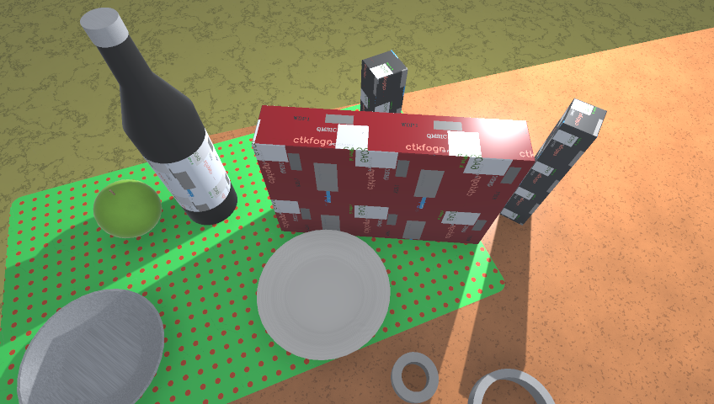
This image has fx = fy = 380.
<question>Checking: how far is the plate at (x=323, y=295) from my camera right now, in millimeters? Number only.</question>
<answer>502</answer>
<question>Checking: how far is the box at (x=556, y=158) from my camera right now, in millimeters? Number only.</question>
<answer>441</answer>
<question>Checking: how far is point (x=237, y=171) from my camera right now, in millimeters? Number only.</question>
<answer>606</answer>
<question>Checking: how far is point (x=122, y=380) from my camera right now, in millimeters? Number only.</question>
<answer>446</answer>
